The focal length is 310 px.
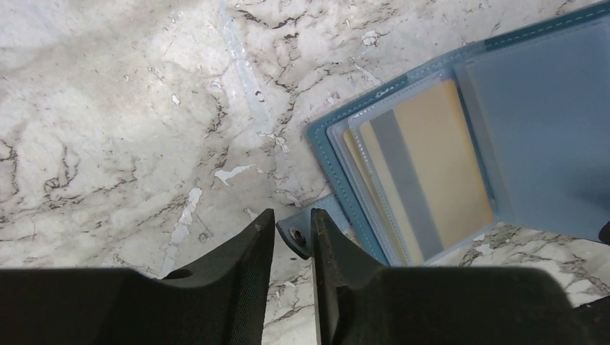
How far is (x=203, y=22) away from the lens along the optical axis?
14.2cm

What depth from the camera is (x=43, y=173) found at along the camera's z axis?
0.154 metres

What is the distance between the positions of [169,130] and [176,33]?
0.149 ft

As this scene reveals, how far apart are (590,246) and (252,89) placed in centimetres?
23.5

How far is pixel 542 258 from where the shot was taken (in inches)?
7.90

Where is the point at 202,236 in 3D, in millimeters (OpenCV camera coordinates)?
(-59, 33, 172)

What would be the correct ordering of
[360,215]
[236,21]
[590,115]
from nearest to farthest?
1. [590,115]
2. [236,21]
3. [360,215]

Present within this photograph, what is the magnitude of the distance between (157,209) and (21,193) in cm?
6.5

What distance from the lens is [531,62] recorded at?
11.6 cm

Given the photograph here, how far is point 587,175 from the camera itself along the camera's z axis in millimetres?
121

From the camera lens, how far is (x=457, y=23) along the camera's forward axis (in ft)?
0.501

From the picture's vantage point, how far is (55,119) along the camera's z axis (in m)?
0.147

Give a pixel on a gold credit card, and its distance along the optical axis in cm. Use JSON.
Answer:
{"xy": [425, 180], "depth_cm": 16.1}

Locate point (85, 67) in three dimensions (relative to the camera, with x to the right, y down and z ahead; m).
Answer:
(-0.102, -0.050, 0.142)

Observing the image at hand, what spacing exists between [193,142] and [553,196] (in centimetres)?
17.1

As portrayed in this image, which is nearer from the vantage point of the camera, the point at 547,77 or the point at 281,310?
the point at 547,77

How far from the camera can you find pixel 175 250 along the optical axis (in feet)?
0.568

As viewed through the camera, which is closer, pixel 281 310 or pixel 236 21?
pixel 236 21
